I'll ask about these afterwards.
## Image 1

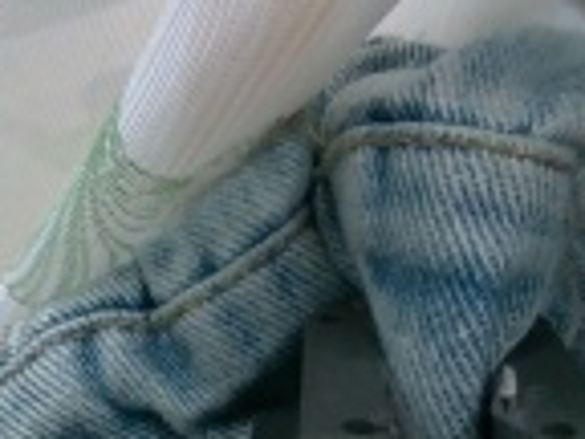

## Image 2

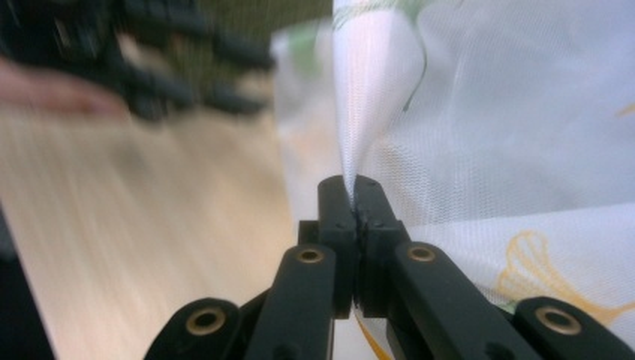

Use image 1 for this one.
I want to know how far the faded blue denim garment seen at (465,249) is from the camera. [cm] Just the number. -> 9.1
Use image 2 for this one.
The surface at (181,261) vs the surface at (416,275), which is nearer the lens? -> surface at (416,275)
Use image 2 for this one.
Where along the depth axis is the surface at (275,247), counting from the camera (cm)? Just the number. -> 23.7
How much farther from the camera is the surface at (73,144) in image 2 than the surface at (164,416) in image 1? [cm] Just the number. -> 18.7
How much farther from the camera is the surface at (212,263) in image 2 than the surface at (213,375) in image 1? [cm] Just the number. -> 13.4
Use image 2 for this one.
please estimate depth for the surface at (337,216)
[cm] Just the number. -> 8.7
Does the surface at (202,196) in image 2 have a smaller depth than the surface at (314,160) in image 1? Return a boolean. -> false
